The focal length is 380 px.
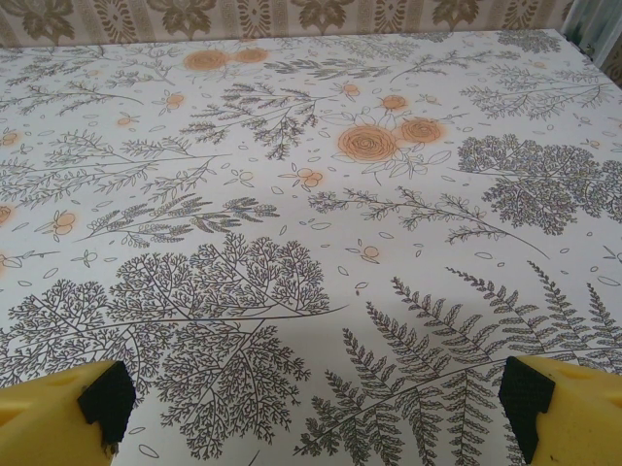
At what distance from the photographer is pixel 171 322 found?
176 mm

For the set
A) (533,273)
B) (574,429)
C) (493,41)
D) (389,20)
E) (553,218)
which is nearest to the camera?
(574,429)

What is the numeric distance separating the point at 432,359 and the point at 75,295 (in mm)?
173

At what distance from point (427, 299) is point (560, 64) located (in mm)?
285

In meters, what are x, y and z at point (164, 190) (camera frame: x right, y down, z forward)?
(-0.092, -0.026, 0.233)

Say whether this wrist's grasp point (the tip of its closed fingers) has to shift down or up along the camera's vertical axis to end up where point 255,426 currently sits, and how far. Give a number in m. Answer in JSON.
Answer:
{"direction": "down", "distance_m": 0.040}

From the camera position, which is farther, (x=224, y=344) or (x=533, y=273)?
(x=533, y=273)

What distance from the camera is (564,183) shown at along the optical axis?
9.18 inches

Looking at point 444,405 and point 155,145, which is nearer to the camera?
point 444,405

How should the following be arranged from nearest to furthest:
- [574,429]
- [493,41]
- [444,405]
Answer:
[574,429]
[444,405]
[493,41]

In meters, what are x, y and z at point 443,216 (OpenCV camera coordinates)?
(0.074, -0.010, 0.217)

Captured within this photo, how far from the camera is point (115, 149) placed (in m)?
0.259

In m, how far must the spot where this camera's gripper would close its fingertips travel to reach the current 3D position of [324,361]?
0.073

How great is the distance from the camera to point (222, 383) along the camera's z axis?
0.519 feet

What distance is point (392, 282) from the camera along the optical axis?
0.189 meters

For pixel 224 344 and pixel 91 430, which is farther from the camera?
pixel 224 344

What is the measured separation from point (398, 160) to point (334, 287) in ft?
0.349

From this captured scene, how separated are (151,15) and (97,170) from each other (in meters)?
0.230

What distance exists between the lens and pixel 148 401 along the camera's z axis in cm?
15.4

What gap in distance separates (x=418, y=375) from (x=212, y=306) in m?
0.098

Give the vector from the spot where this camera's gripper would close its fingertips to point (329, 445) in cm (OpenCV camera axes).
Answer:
(0.5, 4.5, 5.0)

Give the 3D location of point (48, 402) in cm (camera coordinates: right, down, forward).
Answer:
(-4.9, 3.2, 7.0)

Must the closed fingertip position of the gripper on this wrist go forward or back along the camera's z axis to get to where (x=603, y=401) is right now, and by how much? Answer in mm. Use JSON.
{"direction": "back", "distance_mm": 26}

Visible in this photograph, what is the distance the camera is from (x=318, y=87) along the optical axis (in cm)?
30.9

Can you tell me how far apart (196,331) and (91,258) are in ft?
0.251

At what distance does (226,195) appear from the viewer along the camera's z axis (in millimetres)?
229

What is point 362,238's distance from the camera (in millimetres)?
207
